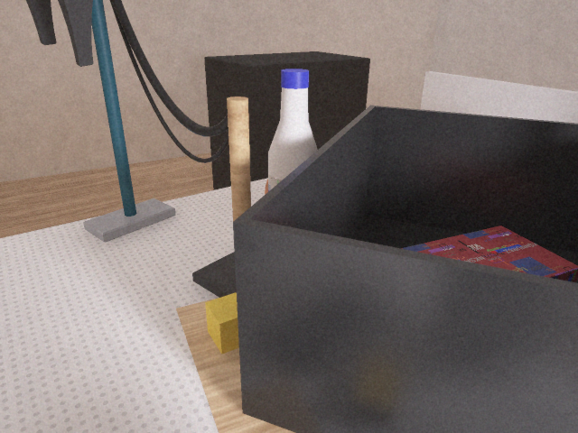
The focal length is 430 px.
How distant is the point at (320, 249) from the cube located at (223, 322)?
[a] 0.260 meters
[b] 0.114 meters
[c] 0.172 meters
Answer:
[c]
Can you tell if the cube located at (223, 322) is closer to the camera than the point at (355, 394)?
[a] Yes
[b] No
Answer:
[b]
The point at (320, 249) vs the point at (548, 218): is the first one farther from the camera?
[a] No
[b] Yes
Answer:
[a]
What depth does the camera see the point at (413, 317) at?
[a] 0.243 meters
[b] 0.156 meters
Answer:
[a]
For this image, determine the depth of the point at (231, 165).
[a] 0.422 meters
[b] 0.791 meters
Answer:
[a]
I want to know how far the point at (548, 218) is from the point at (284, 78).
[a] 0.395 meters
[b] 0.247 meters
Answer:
[a]
